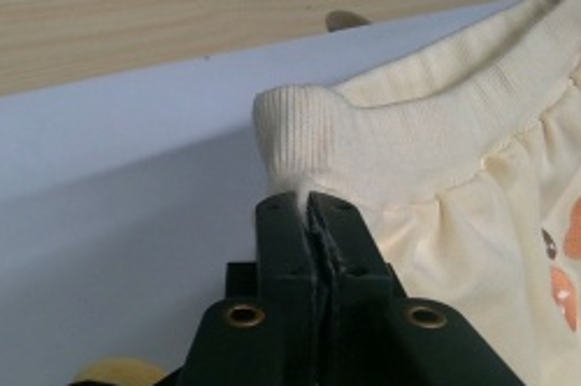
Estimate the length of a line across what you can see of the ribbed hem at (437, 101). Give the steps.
True size ≈ 5.1 cm
Opposite edges: (419, 51), (466, 178)
Apparent size = √((466 - 419)² + (178 - 51)²) = 135 px
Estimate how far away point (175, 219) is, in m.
0.203
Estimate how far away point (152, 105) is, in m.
0.233
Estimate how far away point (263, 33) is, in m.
0.328
